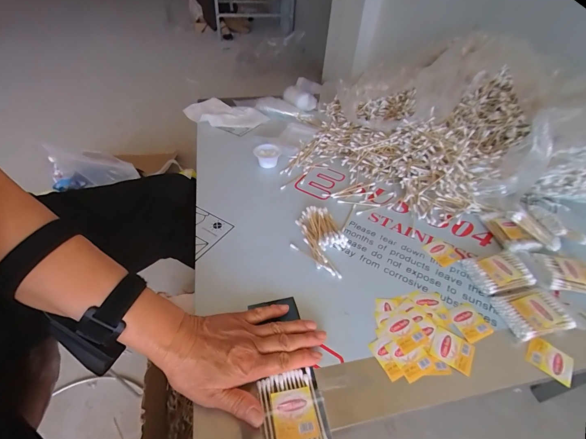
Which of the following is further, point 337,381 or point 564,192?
point 564,192

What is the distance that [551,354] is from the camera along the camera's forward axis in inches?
13.39

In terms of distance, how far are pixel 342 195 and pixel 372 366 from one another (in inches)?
11.14

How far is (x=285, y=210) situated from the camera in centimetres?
49.3

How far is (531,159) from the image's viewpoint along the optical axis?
490mm

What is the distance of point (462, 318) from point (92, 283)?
1.328ft

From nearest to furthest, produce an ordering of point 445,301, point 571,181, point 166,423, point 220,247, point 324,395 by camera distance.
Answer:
point 324,395, point 445,301, point 220,247, point 571,181, point 166,423

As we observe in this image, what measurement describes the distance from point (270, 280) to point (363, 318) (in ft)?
0.422

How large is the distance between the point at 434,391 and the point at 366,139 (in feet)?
1.404

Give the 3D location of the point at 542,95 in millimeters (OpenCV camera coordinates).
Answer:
(457, -228, 551)

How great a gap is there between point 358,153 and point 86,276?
18.83 inches

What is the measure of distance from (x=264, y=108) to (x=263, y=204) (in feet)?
1.065

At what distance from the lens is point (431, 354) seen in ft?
1.094

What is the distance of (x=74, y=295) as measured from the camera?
251 mm

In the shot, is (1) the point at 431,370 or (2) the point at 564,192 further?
(2) the point at 564,192

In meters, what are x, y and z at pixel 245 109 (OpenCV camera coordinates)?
(-0.116, -0.269, 0.717)

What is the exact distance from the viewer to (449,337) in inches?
13.58

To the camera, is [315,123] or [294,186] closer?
[294,186]

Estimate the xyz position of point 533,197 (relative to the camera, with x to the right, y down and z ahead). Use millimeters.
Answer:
(429, -40, 533)

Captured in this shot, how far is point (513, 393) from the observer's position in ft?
2.377

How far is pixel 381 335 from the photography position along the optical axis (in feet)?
1.136

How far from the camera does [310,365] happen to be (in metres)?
0.314

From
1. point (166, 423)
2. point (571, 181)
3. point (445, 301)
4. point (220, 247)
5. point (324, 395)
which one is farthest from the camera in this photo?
point (166, 423)
